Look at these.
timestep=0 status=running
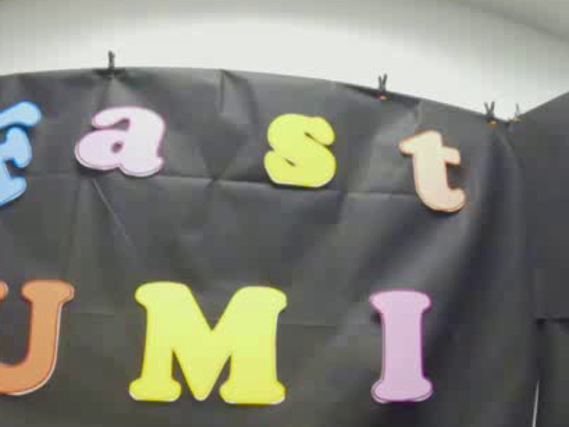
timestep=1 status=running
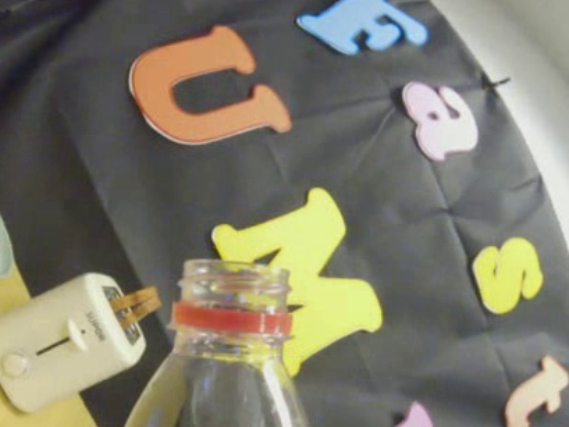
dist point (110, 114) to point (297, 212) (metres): 0.441
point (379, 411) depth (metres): 0.909
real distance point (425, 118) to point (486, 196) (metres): 0.284
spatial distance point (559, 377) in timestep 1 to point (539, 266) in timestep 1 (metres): 0.403
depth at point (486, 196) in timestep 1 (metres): 1.180
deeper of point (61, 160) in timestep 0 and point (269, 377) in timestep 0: point (61, 160) in timestep 0
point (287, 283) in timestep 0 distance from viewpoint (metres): 1.067
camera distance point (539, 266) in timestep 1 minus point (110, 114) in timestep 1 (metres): 0.351
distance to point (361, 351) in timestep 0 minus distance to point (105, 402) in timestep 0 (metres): 0.158
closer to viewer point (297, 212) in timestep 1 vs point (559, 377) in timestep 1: point (297, 212) in timestep 1
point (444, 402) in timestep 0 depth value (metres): 0.994
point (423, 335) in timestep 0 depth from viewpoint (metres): 1.057
